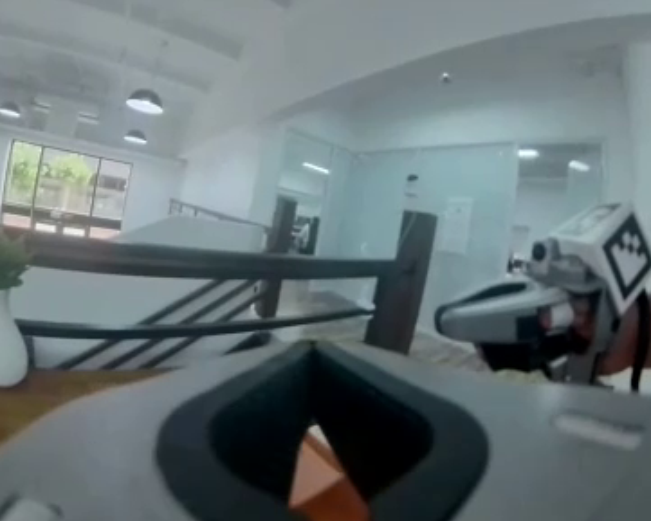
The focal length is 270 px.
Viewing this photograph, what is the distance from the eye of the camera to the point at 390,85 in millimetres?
1754

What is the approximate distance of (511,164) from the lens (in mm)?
2720

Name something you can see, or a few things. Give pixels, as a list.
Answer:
- container [314,471]

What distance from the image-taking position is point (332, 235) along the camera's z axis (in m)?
4.739

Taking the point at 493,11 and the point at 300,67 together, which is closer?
the point at 493,11

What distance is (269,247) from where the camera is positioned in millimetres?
2718

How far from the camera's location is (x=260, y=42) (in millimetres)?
3032

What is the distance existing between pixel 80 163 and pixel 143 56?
128.22 inches

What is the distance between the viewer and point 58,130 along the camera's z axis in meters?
3.941

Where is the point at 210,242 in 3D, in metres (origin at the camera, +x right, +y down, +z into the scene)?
(-1.002, -0.136, 2.239)

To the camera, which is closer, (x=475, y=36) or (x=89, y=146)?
(x=475, y=36)

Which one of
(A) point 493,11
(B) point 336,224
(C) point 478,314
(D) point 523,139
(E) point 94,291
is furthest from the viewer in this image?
(B) point 336,224

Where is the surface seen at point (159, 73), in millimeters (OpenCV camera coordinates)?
(-3289, -3615, 3955)

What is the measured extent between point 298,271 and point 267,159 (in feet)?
9.985

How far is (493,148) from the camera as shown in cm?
285.8

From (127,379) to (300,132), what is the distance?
399.0 cm

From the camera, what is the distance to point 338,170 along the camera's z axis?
4504 mm

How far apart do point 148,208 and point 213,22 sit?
15.543ft
